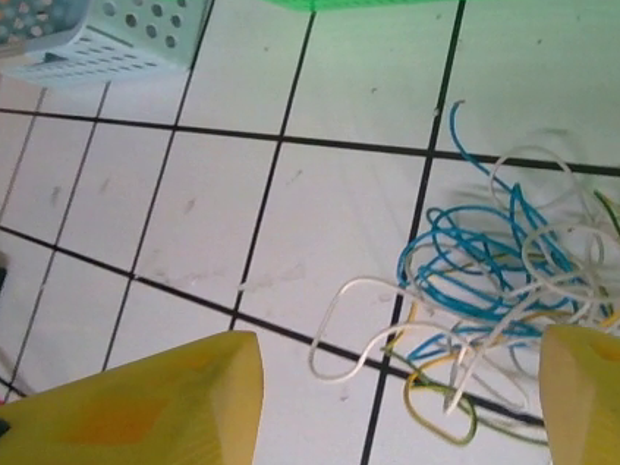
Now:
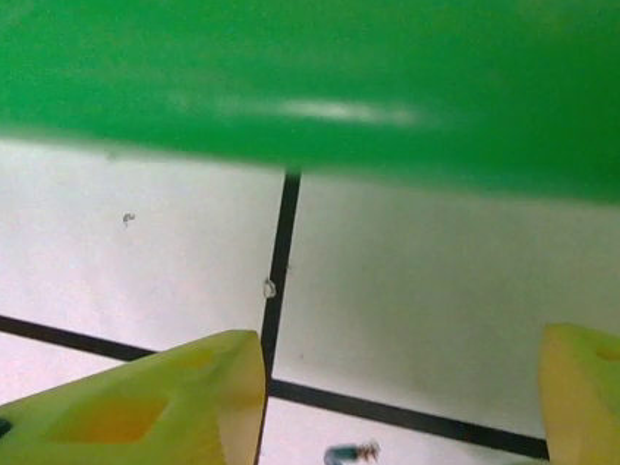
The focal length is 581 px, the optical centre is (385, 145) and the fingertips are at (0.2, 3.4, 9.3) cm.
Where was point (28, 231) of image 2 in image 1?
[328, 100]
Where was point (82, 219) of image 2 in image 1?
[353, 92]
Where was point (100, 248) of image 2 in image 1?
[360, 104]
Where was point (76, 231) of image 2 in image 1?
[350, 97]
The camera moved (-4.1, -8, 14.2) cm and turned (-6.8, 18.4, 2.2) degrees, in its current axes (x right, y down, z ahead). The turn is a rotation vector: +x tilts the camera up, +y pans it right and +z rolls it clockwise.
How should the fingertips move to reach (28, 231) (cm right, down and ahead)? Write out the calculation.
In image 1: (328, 100)
Lens distortion: small
Corrected for the turn = (328, 100) rotated by (6.8, -18.4, -2.2) degrees = (120, 28)
Parallax in y = 28 - 231 = -203 px
Pixels from centre = 28 - 145 = -117 px
Depth = (focal length × move down - pixels from centre × move ahead) / parallax = (581 × (-8) - (-117) × 14.2) / (-203) = (-4648 - (-1661.4)) / (-203) = -2986.6 / (-203) = 14.7 cm
Right of the camera = (x - centre x) × depth / focal length = (28 - 385) × 14.7 / 581 = -9.0 cm
Down from the camera = (y - centre y) × depth / focal length = (231 - 145) × 14.7 / 581 = 2.2 cm
Offset = (right, down, depth) - fingertips = (-9.0, 2.2, 14.7) - (0.2, 3.4, 9.3) = (-9.2, -1.2, 5.4) cm
Is that point where the fingertips would close? no
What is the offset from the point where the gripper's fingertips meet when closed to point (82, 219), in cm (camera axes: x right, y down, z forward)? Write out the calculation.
In image 1: (353, 92)
Lens distortion: small
Corrected for the turn = (353, 92) rotated by (6.8, -18.4, -2.2) degrees = (149, 19)
Parallax in y = 19 - 219 = -200 px
Pixels from centre = 19 - 145 = -126 px
Depth = (focal length × move down - pixels from centre × move ahead) / parallax = (581 × (-8) - (-126) × 14.2) / (-200) = (-4648 - (-1789.2)) / (-200) = -2858.8 / (-200) = 14.3 cm
Right of the camera = (x - centre x) × depth / focal length = (82 - 385) × 14.3 / 581 = -7.5 cm
Down from the camera = (y - centre y) × depth / focal length = (219 - 145) × 14.3 / 581 = 1.8 cm
Offset = (right, down, depth) - fingertips = (-7.5, 1.8, 14.3) - (0.2, 3.4, 9.3) = (-7.7, -1.6, 5.0) cm
Is that point where the fingertips would close? no
